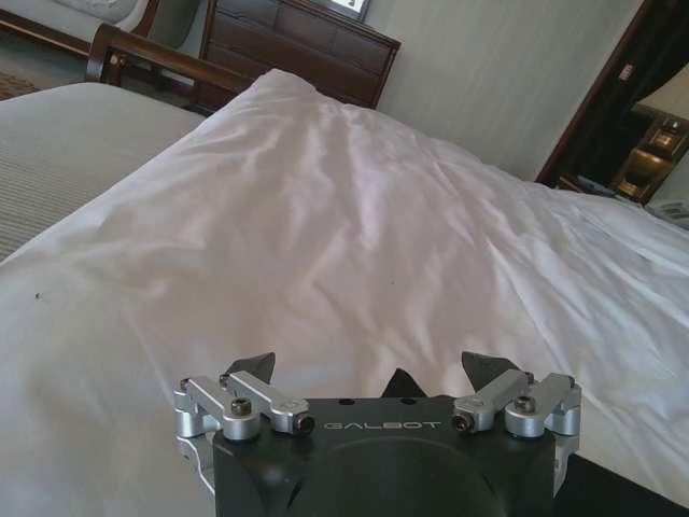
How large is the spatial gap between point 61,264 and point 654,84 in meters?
3.849

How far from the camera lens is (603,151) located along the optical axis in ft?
10.690

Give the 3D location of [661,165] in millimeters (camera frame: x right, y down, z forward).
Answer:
(1609, -507, 2161)

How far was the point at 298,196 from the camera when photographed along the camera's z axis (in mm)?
518

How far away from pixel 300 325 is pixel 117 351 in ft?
0.454

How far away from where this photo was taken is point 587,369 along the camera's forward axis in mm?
445

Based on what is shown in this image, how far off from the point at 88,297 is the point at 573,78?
3778mm

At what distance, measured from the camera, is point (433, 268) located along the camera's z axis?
50.3 cm

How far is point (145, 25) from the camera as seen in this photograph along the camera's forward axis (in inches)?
90.01

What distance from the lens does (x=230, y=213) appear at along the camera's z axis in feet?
1.287

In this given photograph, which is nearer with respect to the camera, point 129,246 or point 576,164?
point 129,246

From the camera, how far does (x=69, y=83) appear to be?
2.460 metres

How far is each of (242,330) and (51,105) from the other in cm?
99.8

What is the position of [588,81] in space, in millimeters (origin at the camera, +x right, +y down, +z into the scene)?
(1835, -1394, 3212)

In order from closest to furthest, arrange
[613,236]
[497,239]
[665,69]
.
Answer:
1. [497,239]
2. [613,236]
3. [665,69]

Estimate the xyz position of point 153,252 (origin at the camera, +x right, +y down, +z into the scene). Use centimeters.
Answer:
(-13.5, -0.8, 29.6)

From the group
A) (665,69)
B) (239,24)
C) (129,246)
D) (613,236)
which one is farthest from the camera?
(665,69)

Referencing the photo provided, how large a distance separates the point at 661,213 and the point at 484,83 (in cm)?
172.1

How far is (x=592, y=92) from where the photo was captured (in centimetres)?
316.3

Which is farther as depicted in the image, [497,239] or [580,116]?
[580,116]

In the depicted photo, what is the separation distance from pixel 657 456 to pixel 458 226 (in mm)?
385

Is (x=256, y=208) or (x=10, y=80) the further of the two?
(x=10, y=80)

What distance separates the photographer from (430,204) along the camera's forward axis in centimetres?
69.4
